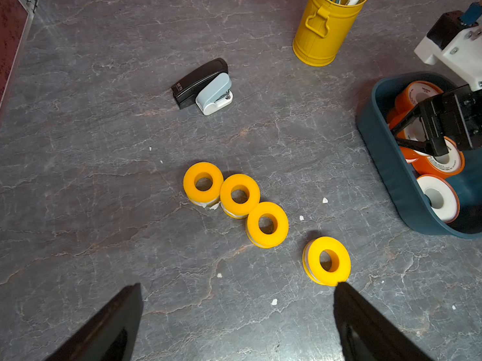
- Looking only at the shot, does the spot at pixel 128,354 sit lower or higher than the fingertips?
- lower
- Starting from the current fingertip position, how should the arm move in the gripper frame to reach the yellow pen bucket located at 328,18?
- 15.0 cm right; 13.4 cm up; 35.8 cm forward
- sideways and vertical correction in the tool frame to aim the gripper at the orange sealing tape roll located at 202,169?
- 4.9 cm left; 5.7 cm down
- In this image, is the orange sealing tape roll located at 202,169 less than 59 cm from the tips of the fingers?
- yes
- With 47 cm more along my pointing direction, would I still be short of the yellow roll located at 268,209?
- no
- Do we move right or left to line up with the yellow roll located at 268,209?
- right
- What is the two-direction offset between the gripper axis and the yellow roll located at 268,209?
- 4.5 cm right; 9.8 cm down
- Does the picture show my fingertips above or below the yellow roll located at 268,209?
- below
